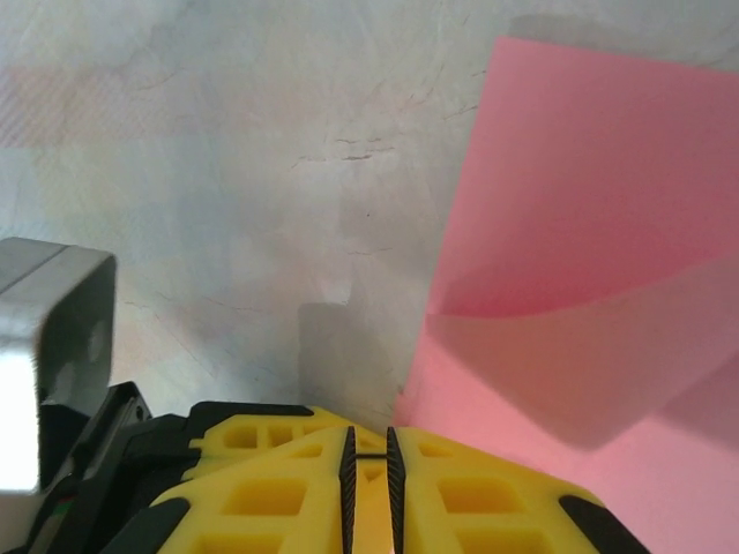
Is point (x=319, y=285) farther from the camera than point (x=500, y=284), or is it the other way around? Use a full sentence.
Given point (x=319, y=285) and point (x=500, y=284), the farther one from the lens is point (x=319, y=285).
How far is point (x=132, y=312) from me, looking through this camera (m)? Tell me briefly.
The distance between the lens and point (x=132, y=312) is 0.263 m.
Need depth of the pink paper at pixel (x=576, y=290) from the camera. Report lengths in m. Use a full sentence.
Relative to the camera, the pink paper at pixel (x=576, y=290) sits at a depth of 0.095 m.
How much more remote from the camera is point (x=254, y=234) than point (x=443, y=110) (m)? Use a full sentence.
Subtracting the depth of point (x=443, y=110) from that of point (x=254, y=234) gives 0.061 m.
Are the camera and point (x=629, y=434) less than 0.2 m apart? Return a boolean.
True
